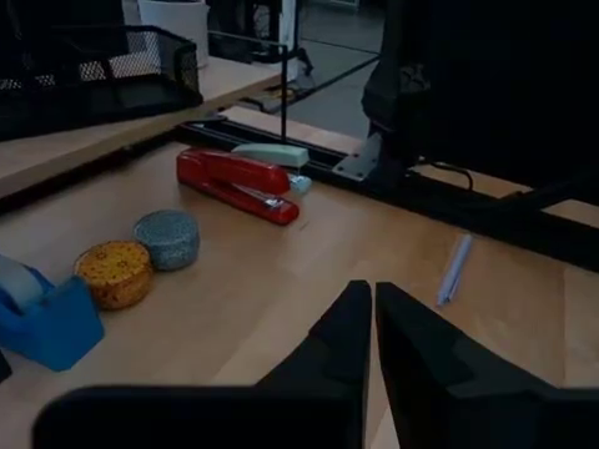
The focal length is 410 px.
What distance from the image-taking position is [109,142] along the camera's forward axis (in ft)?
1.160

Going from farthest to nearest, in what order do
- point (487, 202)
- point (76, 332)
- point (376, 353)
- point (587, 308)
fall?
1. point (487, 202)
2. point (587, 308)
3. point (76, 332)
4. point (376, 353)

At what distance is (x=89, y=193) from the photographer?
55.6 centimetres

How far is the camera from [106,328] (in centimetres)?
36.6

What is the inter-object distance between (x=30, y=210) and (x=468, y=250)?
0.538 metres

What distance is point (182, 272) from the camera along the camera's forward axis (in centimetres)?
43.0

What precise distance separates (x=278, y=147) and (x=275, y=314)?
9.91 inches

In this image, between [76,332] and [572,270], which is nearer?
[76,332]

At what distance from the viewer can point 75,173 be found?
0.596 meters

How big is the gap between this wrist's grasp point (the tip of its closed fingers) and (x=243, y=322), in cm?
28.7

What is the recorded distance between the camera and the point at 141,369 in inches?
13.06

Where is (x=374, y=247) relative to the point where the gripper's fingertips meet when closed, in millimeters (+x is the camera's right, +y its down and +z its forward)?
(71, 8, 370)

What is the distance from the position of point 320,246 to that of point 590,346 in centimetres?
29.4

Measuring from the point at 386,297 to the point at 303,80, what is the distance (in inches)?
145.00

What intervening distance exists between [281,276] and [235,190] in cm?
15.8

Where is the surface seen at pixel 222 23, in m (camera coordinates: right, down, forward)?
(-0.518, -1.376, 2.810)

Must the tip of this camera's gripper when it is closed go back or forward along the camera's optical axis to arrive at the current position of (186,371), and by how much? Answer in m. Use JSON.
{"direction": "forward", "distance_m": 0.224}

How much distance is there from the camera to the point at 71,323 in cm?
32.4

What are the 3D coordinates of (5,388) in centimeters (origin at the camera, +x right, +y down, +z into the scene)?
(-21.9, 12.3, 31.7)

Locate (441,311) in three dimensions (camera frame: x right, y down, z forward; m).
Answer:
(0.142, 0.087, 0.394)

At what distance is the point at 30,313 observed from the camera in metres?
0.304

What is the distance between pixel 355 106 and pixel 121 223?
2902mm

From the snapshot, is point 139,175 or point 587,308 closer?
point 587,308

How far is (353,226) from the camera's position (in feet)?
1.689

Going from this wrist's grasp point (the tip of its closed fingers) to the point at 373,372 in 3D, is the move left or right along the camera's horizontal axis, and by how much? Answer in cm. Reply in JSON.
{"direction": "right", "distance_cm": 4.3}

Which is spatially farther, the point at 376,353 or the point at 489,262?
the point at 489,262

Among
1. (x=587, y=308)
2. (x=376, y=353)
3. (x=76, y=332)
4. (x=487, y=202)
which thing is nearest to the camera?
(x=376, y=353)
